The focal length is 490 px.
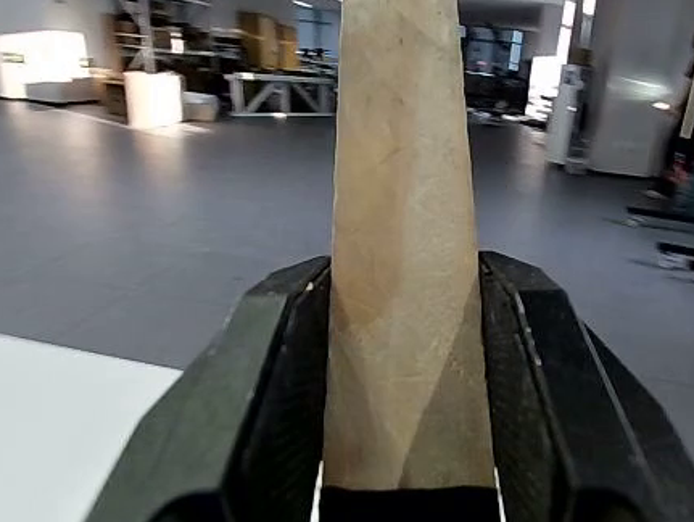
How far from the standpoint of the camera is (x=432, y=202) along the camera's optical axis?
0.309 feet

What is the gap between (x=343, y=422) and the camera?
0.09 metres

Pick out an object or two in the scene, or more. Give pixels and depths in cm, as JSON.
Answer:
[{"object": "short crossbar", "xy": [403, 198], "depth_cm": 9.5}]

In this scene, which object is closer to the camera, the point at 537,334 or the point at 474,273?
the point at 537,334

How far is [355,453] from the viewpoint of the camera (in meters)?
0.08

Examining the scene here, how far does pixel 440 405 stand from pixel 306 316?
2.8 cm

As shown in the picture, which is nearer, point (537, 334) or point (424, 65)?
point (537, 334)

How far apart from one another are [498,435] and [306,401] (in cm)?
3.0

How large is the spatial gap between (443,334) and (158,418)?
0.05 m

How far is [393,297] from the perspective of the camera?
90 mm

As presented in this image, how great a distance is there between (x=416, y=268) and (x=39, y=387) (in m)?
0.48

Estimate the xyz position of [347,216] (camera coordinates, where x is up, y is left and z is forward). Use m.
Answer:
(0.009, 0.000, 0.096)

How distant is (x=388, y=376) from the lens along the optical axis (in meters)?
0.09

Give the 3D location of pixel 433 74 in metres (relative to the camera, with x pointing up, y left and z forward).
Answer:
(0.040, -0.019, 0.102)

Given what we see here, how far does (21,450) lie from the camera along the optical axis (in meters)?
0.40

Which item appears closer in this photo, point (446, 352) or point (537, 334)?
point (537, 334)

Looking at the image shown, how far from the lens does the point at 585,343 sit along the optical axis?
0.06 metres

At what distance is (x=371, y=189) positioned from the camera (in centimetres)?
9.7
